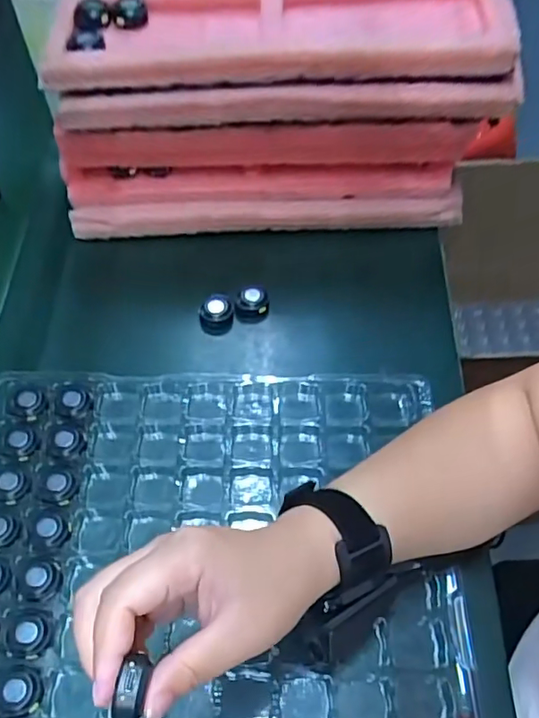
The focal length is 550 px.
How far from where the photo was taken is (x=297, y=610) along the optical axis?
25.0cm

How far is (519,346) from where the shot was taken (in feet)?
3.953

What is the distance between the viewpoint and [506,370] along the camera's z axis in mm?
736

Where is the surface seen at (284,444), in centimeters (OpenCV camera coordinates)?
(1.1, 7.1, 42.7)

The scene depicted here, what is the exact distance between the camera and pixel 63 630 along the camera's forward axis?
32.4 cm

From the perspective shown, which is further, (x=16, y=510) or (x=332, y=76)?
(x=332, y=76)

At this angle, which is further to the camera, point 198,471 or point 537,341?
point 537,341

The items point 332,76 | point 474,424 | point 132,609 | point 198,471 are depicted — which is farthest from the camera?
point 332,76

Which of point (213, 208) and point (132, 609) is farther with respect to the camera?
point (213, 208)

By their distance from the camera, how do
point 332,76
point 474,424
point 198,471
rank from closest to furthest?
point 474,424
point 198,471
point 332,76

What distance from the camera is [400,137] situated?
548mm

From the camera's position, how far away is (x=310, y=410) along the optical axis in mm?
449

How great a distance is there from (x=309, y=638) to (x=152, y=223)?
1.414ft

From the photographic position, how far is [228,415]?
1.457 feet

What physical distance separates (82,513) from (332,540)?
0.198m

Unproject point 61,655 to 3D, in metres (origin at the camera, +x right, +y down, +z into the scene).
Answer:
(-0.136, 0.192, 0.315)

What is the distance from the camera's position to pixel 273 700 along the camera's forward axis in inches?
11.83

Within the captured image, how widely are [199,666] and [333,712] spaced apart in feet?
0.459

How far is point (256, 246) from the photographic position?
23.69 inches

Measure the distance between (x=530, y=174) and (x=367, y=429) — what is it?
0.721m

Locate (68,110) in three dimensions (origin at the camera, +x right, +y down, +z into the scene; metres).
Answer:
(-0.172, -0.196, 0.528)

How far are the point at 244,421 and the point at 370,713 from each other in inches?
9.14

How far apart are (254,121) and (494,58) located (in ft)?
0.626
